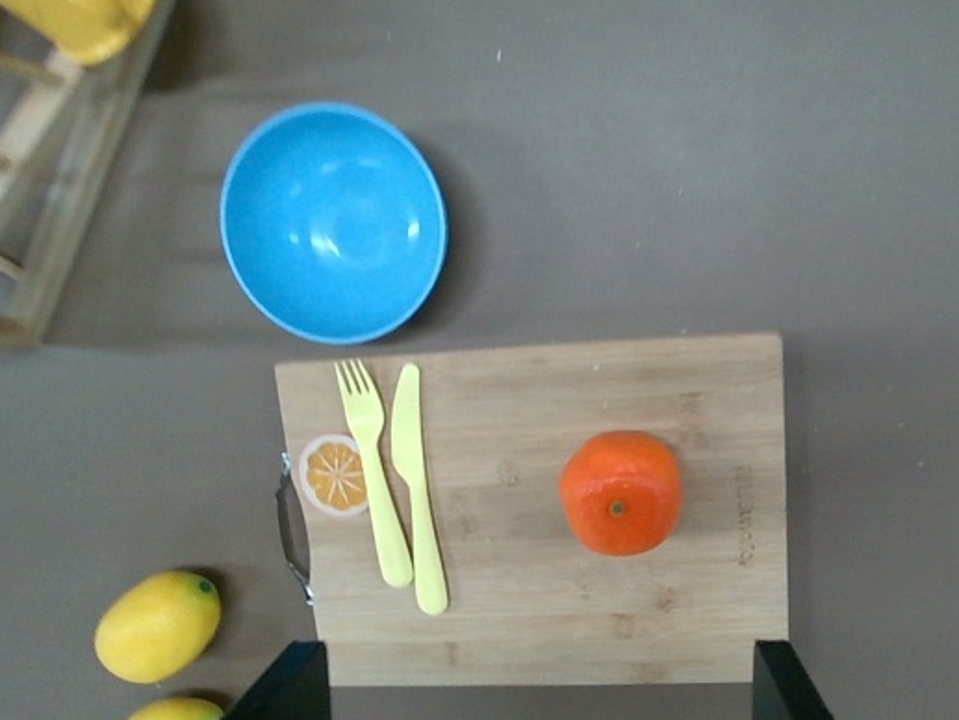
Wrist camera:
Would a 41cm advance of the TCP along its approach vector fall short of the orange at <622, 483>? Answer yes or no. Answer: no
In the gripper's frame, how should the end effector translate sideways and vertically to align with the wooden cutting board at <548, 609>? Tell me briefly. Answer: Move the gripper 1.8cm to the left and 11.9cm down.
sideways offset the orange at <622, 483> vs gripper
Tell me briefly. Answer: 2.9cm to the right, more or less.
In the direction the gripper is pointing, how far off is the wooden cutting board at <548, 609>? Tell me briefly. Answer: Roughly 31.6cm.
